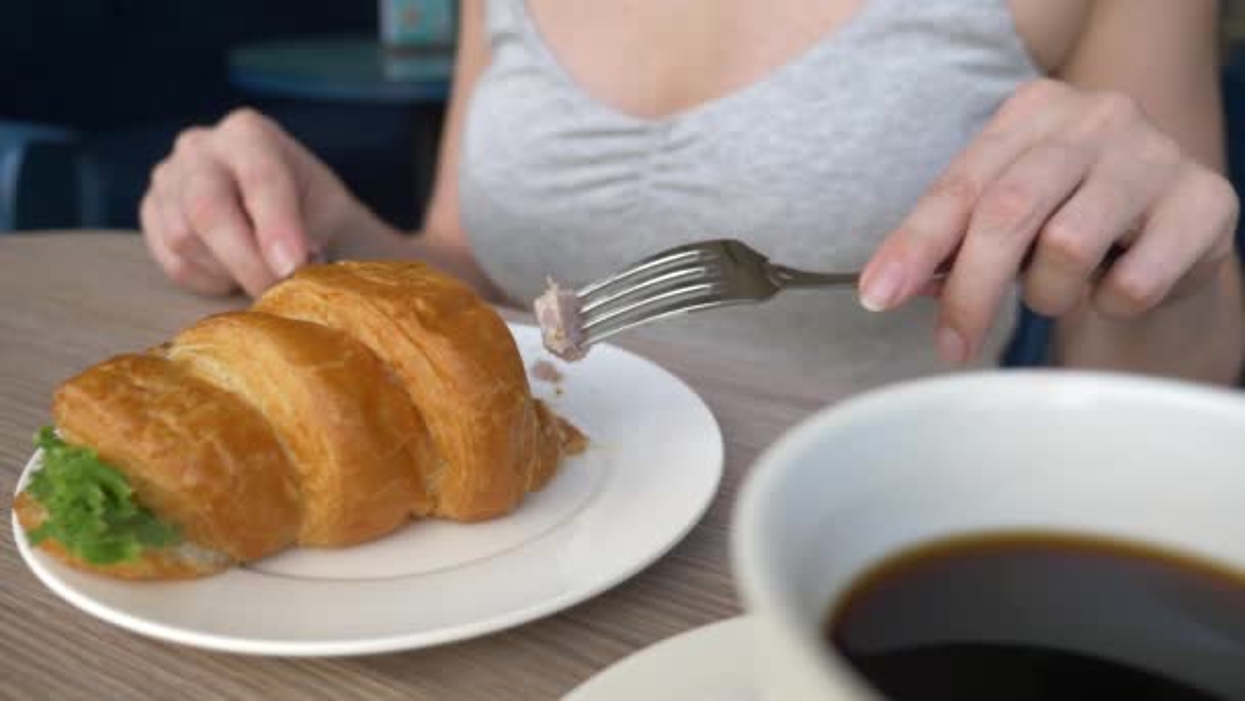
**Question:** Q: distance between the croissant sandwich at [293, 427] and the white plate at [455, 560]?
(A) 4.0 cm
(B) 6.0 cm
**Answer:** (B) 6.0 cm

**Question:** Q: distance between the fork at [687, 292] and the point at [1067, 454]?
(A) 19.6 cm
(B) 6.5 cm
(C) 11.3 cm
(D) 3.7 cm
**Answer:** (A) 19.6 cm

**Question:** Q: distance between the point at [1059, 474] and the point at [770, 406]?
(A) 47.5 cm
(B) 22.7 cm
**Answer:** (B) 22.7 cm

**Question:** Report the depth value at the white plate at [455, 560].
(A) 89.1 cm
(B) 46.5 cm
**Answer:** (B) 46.5 cm

